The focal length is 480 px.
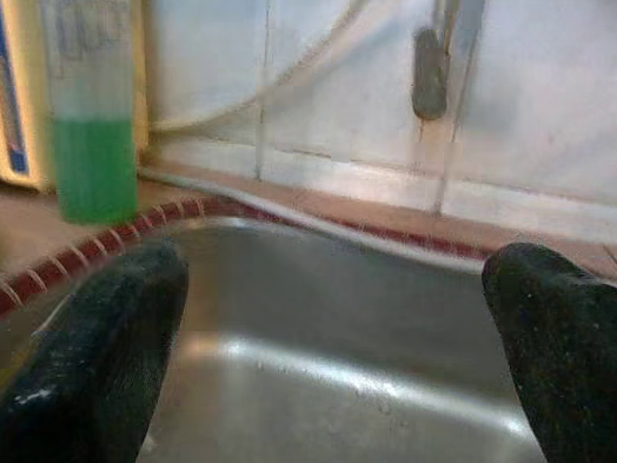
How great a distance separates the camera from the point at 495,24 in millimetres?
400

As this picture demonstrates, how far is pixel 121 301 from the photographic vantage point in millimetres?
71

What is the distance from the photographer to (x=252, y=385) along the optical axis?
431 mm

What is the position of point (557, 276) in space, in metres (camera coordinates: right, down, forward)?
(0.042, 0.008, 0.081)

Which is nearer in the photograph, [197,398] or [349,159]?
[197,398]

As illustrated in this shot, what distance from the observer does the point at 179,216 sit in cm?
41.8

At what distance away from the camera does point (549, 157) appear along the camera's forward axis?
423 millimetres

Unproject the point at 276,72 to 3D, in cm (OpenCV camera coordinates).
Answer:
(-3.3, -15.6, 46.4)

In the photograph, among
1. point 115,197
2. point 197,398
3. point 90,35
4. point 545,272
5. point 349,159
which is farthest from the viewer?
point 349,159

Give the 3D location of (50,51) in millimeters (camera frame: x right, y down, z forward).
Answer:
(-174, -121, 309)

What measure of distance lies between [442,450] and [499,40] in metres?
0.346

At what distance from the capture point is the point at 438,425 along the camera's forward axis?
0.409 m

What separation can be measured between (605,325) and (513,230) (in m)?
0.403

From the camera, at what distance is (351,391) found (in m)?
0.432

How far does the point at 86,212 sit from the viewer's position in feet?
1.162

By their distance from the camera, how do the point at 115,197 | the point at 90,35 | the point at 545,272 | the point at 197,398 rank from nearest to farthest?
the point at 545,272
the point at 90,35
the point at 115,197
the point at 197,398

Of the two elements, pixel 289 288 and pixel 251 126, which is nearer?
pixel 289 288

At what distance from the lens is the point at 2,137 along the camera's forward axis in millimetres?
356

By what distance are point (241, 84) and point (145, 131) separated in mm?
120

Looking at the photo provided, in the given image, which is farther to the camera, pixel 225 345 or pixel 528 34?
pixel 225 345

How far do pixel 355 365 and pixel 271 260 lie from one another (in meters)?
0.125

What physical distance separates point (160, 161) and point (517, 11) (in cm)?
37.4

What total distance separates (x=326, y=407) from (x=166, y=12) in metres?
0.416
